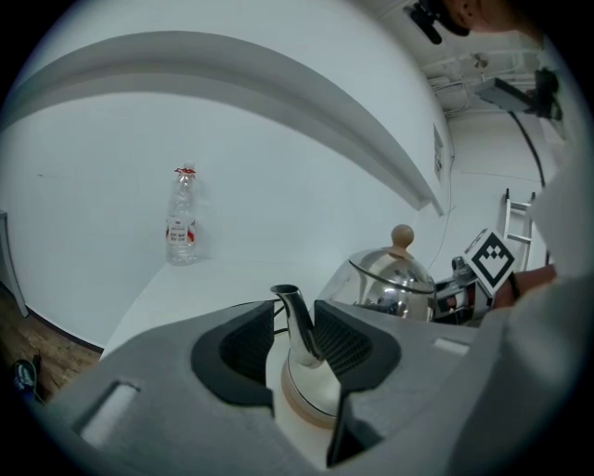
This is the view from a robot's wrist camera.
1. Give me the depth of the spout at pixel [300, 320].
95 mm.
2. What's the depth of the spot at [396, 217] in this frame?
894 mm.
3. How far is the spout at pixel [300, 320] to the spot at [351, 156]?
719 mm.
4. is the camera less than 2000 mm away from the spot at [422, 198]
Yep.
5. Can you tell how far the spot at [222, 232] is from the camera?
446 mm.
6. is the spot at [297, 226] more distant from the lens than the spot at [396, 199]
Nope.
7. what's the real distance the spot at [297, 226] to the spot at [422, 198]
1286 mm.
